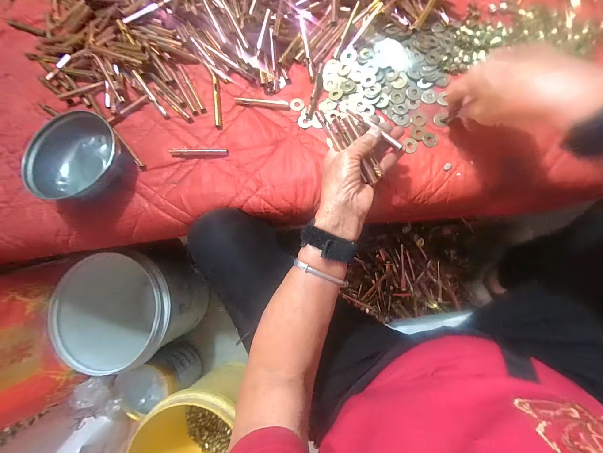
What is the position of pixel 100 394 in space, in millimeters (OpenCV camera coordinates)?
(-499, 417, 648)

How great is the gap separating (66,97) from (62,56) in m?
0.074

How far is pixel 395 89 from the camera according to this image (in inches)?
15.10

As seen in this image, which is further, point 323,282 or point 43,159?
point 43,159

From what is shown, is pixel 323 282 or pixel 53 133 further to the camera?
pixel 53 133

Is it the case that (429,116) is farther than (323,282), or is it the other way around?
(429,116)

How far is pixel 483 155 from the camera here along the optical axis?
0.380 m

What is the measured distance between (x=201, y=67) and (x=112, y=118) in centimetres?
16.7

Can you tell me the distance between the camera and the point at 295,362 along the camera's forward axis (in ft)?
0.916

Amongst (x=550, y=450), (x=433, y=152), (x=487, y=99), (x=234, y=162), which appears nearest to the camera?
(x=550, y=450)

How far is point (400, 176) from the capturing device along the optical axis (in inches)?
14.30

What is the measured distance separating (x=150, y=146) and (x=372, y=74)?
0.359 meters

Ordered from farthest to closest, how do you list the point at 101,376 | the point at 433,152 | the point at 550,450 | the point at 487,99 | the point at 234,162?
1. the point at 101,376
2. the point at 234,162
3. the point at 433,152
4. the point at 487,99
5. the point at 550,450

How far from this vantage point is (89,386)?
61.6 centimetres

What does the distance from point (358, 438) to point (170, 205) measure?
37.3cm

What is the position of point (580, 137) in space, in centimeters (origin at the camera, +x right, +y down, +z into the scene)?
(22.7, -7.2, 21.2)

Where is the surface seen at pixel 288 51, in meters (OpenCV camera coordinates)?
(-0.020, -0.271, 0.404)

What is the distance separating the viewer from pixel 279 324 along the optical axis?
0.288 meters

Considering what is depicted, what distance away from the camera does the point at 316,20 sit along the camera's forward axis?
15.92 inches

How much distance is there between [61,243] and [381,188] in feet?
1.676

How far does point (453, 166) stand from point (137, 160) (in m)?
0.469

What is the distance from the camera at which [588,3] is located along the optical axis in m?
0.373

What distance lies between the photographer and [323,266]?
29.4 centimetres
